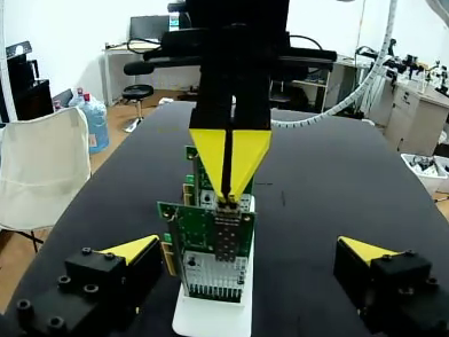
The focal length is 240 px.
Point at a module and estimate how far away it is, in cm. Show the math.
Pixel: (206, 243)
Edges: (163, 218), (253, 230)
Size in the image = √((253 − 163)² + (230 − 218)²) = 91 px
Physical size ≈ 5.9 cm
Distance = focal length × physical size / size in the image = 240 × 5.9 / 91 = 15.6 cm
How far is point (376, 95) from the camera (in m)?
2.273
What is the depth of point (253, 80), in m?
0.155
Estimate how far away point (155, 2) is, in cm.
257.0
